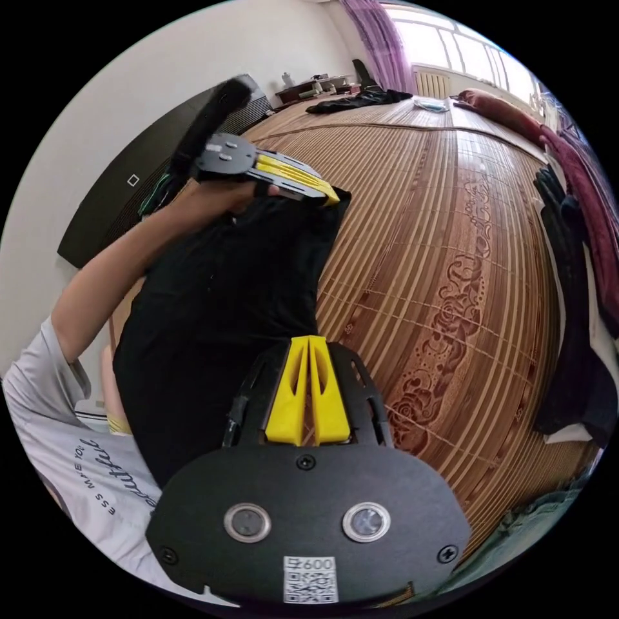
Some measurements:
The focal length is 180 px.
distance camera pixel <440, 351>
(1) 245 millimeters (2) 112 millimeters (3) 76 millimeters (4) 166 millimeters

4

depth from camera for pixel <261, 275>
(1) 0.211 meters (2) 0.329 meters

2

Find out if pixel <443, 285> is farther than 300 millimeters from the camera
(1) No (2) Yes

1

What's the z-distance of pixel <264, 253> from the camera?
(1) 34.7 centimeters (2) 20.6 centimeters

1

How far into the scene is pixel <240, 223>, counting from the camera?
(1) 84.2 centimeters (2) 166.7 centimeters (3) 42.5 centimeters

3

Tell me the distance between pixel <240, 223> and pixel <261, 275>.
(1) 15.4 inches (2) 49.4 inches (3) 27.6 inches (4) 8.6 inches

4

